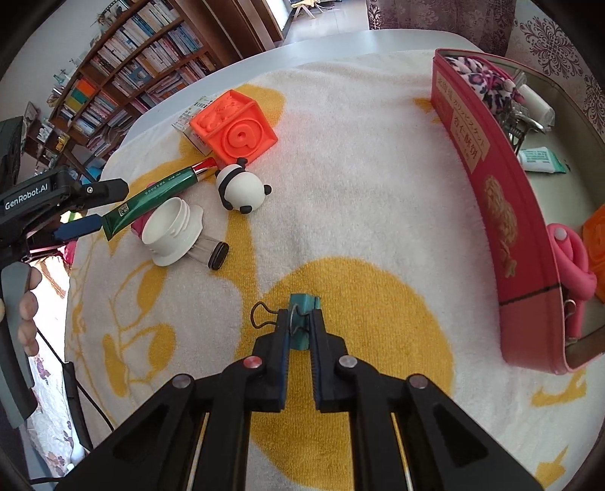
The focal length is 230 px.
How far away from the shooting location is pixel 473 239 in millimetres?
117

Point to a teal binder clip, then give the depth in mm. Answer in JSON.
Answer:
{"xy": [303, 308], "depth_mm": 123}

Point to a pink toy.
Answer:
(571, 261)

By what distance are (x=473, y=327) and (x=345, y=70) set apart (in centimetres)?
28.7

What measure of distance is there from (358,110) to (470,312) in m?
0.188

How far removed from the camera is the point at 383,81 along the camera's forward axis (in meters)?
0.181

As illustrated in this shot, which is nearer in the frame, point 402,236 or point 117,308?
point 402,236

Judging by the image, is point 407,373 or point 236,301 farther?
point 236,301

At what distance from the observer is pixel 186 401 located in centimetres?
5.5

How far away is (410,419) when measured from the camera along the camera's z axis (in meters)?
0.054

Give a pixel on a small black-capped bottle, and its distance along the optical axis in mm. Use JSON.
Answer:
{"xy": [212, 253], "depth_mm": 164}

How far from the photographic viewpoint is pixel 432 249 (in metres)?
0.125

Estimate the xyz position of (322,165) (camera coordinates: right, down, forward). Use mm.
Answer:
(19, -72, 169)

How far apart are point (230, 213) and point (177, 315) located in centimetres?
9.6

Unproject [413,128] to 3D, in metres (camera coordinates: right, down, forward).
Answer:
(0.096, -0.108, 0.154)

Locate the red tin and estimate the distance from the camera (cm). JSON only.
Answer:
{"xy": [492, 189], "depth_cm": 9.8}

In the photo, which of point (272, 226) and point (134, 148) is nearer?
point (272, 226)

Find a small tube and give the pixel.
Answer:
[541, 161]

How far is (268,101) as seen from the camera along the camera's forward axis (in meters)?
0.223

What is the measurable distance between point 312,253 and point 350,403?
98 millimetres

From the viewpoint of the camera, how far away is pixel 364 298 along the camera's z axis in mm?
131

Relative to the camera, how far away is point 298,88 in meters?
0.217
